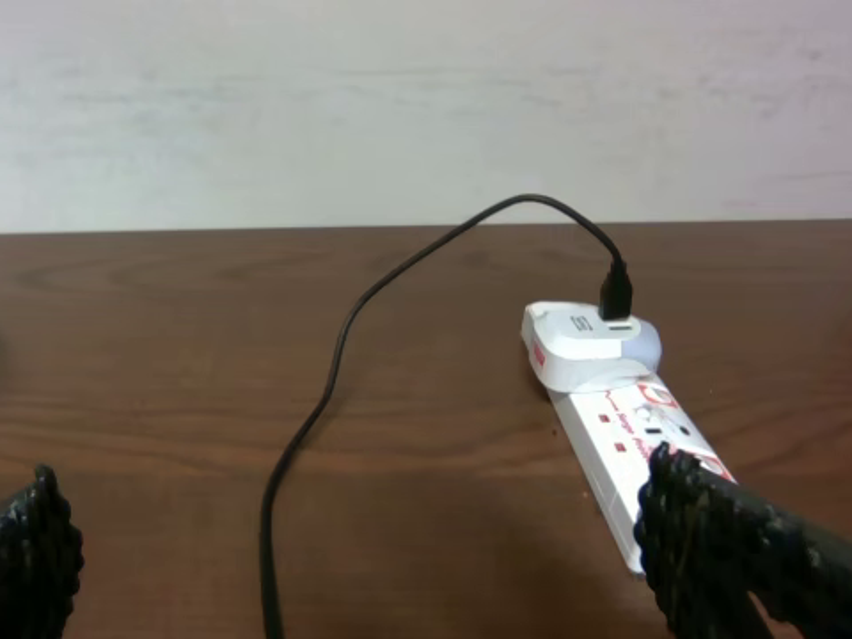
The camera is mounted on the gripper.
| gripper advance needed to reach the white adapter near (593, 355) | 0.214m. |
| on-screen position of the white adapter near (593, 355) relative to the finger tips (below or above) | Above. |
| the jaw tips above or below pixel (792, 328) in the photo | Below. |
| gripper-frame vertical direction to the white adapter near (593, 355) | Down. |
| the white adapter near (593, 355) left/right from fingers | Right: 0.140m. |
